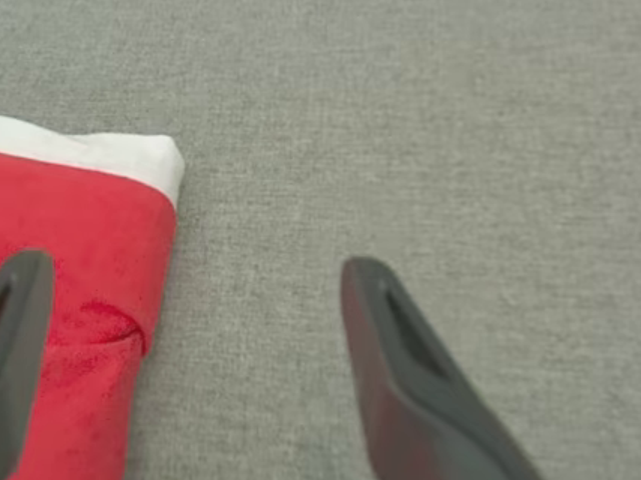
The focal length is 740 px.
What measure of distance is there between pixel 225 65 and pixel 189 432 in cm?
13.5

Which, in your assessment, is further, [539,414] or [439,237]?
[439,237]

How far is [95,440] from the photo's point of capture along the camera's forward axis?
0.162 meters

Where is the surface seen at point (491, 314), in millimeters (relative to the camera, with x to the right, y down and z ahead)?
(44, 19, 204)

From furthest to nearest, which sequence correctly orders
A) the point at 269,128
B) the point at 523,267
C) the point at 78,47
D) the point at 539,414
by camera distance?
the point at 78,47 > the point at 269,128 > the point at 523,267 > the point at 539,414

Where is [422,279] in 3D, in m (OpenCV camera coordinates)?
(0.027, 0.010, 0.209)

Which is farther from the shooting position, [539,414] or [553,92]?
[553,92]

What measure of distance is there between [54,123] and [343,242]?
0.365 ft

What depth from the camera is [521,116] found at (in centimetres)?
24.2

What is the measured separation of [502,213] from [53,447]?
0.454 ft

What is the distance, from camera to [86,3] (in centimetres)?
29.0

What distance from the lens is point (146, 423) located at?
188 mm

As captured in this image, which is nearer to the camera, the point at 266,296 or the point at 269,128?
the point at 266,296

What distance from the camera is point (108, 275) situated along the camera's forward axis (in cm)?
17.8

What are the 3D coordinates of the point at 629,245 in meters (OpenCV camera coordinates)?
(0.083, 0.001, 0.215)

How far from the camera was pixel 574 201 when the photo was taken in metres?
0.223

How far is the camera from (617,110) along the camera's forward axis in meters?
0.242

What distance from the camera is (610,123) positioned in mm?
239

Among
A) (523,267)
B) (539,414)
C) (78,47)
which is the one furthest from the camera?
(78,47)

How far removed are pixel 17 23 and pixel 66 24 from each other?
0.022m

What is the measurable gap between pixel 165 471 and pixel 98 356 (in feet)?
0.117

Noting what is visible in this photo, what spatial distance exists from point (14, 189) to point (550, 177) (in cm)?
15.3

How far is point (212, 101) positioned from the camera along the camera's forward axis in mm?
250
